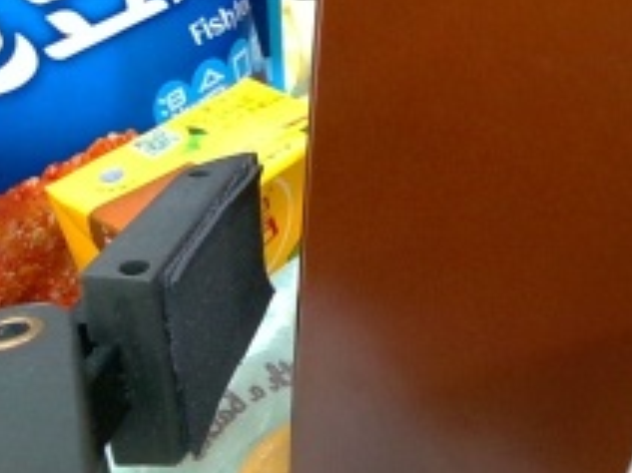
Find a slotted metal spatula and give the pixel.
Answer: no slotted metal spatula visible
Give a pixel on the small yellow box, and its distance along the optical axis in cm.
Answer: [199, 145], 17 centimeters
